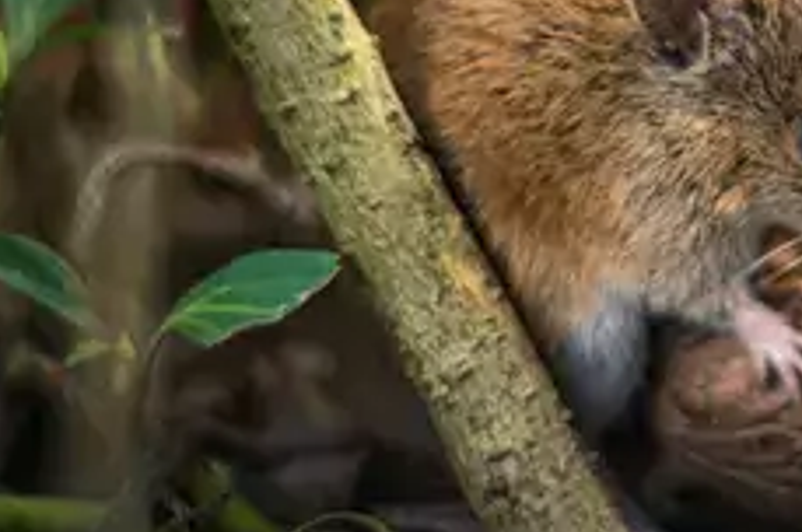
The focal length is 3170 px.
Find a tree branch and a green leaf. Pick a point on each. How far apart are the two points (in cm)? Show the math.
Tree branch: at (404, 229), depth ≈ 30.4 cm
Green leaf: at (250, 295), depth ≈ 30.3 cm
Difference in the image plane ≈ 1.6 cm
Depth difference = 30.4 − 30.3 = 0.1 cm
Distance = √(difference in the image plane² + depth difference²) = √(1.6² + 0.1²) = 1.6 cm
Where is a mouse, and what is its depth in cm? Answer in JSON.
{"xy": [656, 117], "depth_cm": 30.6}
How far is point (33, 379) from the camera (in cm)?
31.1
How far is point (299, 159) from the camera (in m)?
0.306
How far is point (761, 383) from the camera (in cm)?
30.3
